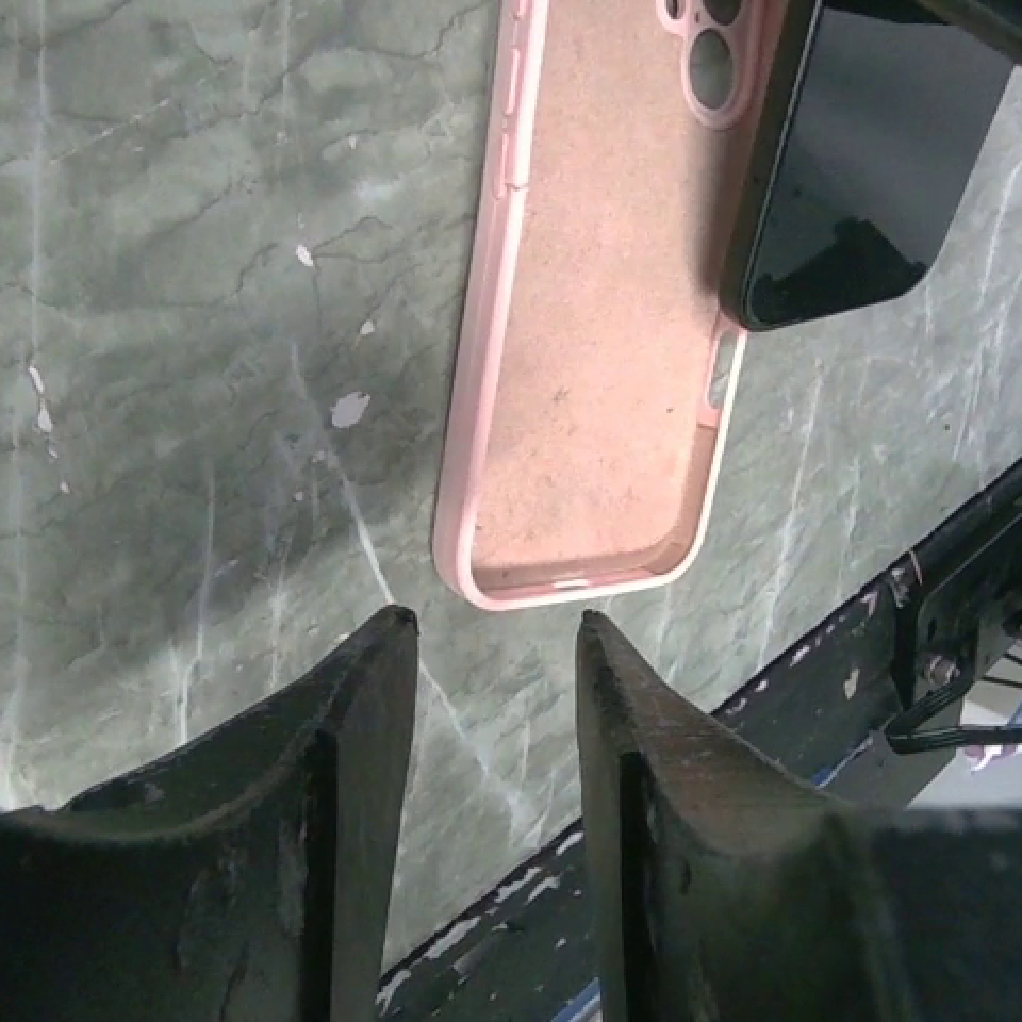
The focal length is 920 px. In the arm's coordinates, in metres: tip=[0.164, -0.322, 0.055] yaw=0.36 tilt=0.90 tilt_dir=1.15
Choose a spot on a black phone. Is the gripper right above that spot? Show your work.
Black phone: at (882, 96)
Going straight down, the gripper lands at: (354, 556)
Gap right in the image ≈ 0.136 m
Gap up in the image ≈ 0.094 m
Image right, in the arm's axes = (cos(yaw), sin(yaw)) = (cos(0.36), sin(0.36)) = (0.936, 0.352)
Image up, in the arm's axes = (-sin(yaw), cos(yaw)) = (-0.352, 0.936)
Move = gap right × image right + gap up × image up = 0.136 × (0.936, 0.352) + 0.094 × (-0.352, 0.936) = (0.094, 0.136) m
Goal = tip + move = (0.164, -0.322) + (0.094, 0.136) = (0.258, -0.186) m
Length of the move = √(0.094² + 0.136²) = 0.165 m
Lined up (within 0.02 m)? 0.165 ≥ 0.02, so no
